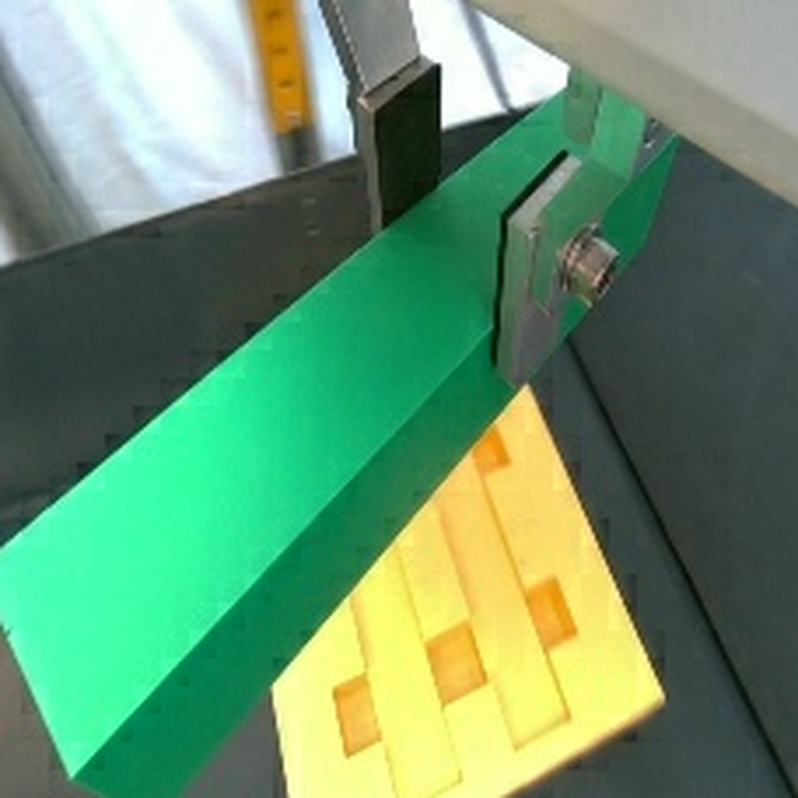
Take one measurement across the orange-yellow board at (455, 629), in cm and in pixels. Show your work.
Real size ~ 22.6 cm
Edges: (280, 731), (598, 547)
Apparent size = sqrt((598 - 280)**2 + (731 - 547)**2) = 367 px
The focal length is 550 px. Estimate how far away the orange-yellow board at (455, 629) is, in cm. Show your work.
Depth = focal length * real size / apparent size = 550 * 22.6 / 367 = 33.9 cm
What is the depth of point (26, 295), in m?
0.373
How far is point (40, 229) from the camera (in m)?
0.423
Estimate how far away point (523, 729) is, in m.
0.339
